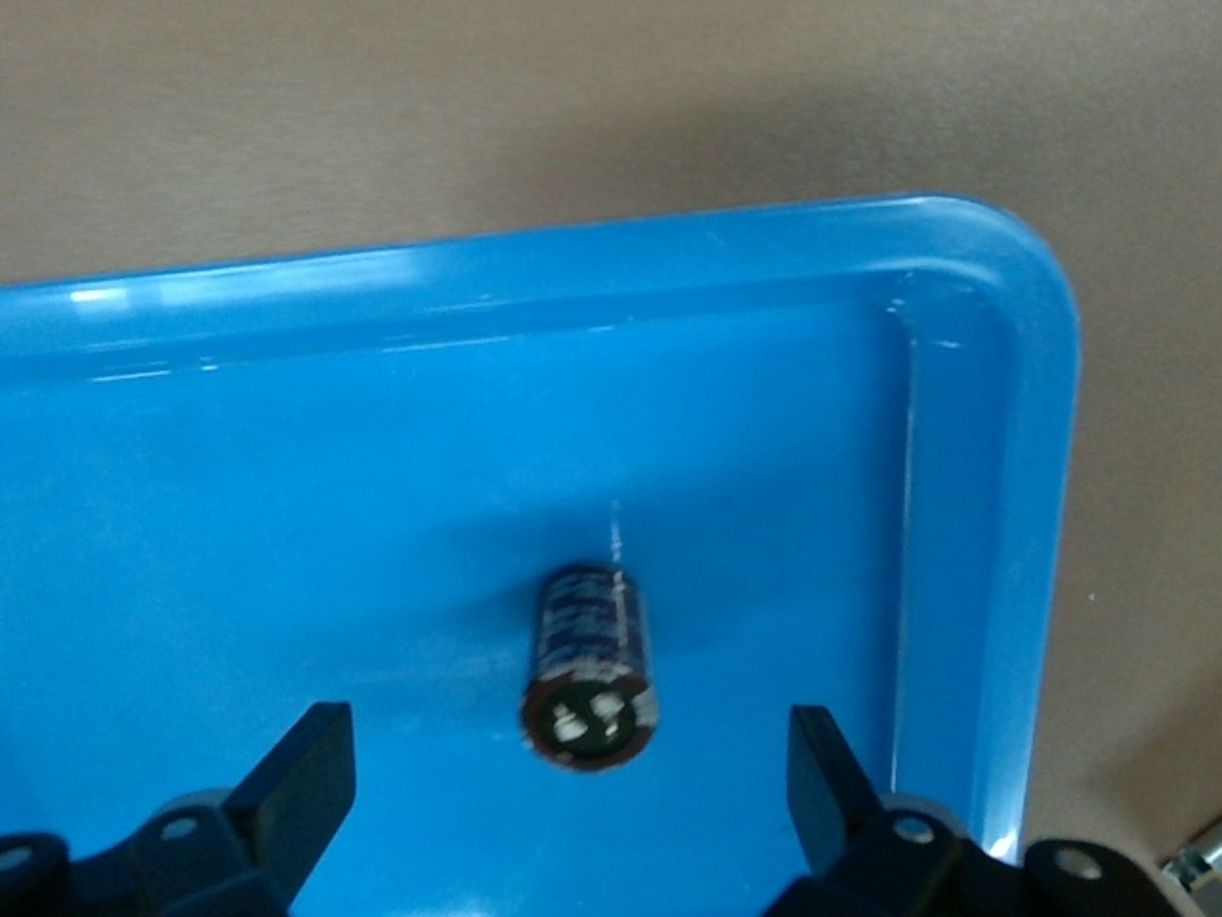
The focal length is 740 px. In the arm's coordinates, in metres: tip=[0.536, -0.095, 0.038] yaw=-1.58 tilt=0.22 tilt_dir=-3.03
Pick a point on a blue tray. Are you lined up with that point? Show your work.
Blue tray: pixel (287, 478)
Going straight down, the gripper lands at: (570, 746)
Error right in the image ~ -0.070 m
Error up in the image ~ 0.051 m
Image right, in the arm's axes = (cos(yaw), sin(yaw)) = (cos(-1.58), sin(-1.58)) = (-0.009, -1.000)
Image up, in the arm's axes = (-sin(yaw), cos(yaw)) = (1.000, -0.009)
Move = error right * image right + error up * image up = -0.070 * (-0.009, -1.000) + 0.051 * (1.000, -0.009) = (0.052, 0.070) m
New position = tip + move = (0.536, -0.095) + (0.052, 0.070) = (0.588, -0.025) m
Length of the move = sqrt(0.052**2 + 0.070**2) = 0.087 m
Lined up (within 0.02 m)? 0.087 >= 0.02, so no
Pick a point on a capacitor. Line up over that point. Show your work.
Capacitor: pixel (590, 669)
Going straight down, the gripper lands at: (570, 746)
Error right in the image ~ 0.005 m
Error up in the image ~ 0.021 m
Image right, in the arm's axes = (cos(yaw), sin(yaw)) = (cos(-1.58), sin(-1.58)) = (-0.009, -1.000)
Image up, in the arm's axes = (-sin(yaw), cos(yaw)) = (1.000, -0.009)
Move = error right * image right + error up * image up = 0.005 * (-0.009, -1.000) + 0.021 * (1.000, -0.009) = (0.021, -0.005) m
New position = tip + move = (0.536, -0.095) + (0.021, -0.005) = (0.557, -0.100) m
Length of the move = sqrt(0.021**2 + (-0.005)**2) = 0.022 m
Already lined up (within 0.02 m)? 0.022 >= 0.02, so no
